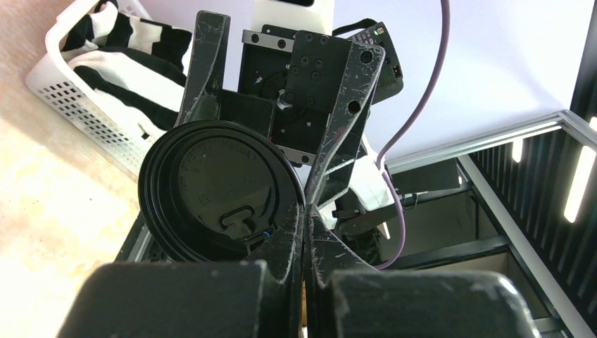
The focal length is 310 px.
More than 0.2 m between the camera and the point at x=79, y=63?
yes
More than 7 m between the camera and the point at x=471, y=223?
no
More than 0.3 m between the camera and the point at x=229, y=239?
no
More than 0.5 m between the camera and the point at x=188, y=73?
no
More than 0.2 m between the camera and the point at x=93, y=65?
yes
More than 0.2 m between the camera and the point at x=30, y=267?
yes
